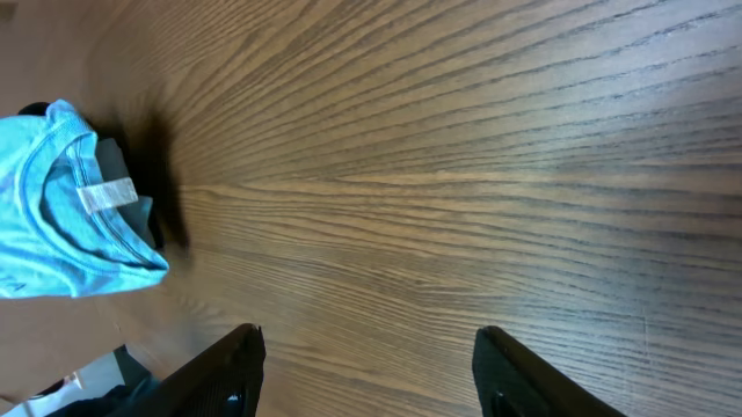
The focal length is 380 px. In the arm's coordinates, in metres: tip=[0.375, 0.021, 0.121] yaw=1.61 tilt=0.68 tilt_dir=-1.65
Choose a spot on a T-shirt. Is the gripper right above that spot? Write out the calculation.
T-shirt: at (75, 254)
Where the gripper would land: (529, 206)
Gap right in the image ≈ -0.398 m
Gap up in the image ≈ -0.112 m
Image right, in the arm's axes = (cos(yaw), sin(yaw)) = (cos(1.61), sin(1.61)) = (-0.039, 0.999)
Image up, in the arm's axes = (-sin(yaw), cos(yaw)) = (-0.999, -0.039)
Move = gap right × image right + gap up × image up = -0.398 × (-0.039, 0.999) + (-0.112) × (-0.999, -0.039) = (0.127, -0.393) m
New position = tip + move = (0.375, 0.021) + (0.127, -0.393) = (0.502, -0.372) m
Distance to move = √(0.127² + (-0.393)²) = 0.413 m
Lined up (within 0.02 m)? 0.413 ≥ 0.02, so no
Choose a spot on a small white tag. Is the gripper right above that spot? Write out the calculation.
Small white tag: at (111, 195)
Where the gripper would land: (529, 206)
Gap right in the image ≈ -0.401 m
Gap up in the image ≈ -0.061 m (measured in the arm's xy plane; from this camera angle, the point appears above the landing spot)
Image right, in the arm's axes = (cos(yaw), sin(yaw)) = (cos(1.61), sin(1.61)) = (-0.039, 0.999)
Image up, in the arm's axes = (-sin(yaw), cos(yaw)) = (-0.999, -0.039)
Move = gap right × image right + gap up × image up = -0.401 × (-0.039, 0.999) + (-0.061) × (-0.999, -0.039) = (0.077, -0.398) m
New position = tip + move = (0.375, 0.021) + (0.077, -0.398) = (0.452, -0.377) m
Distance to move = √(0.077² + (-0.398)²) = 0.405 m
Lined up (within 0.02 m)? 0.405 ≥ 0.02, so no
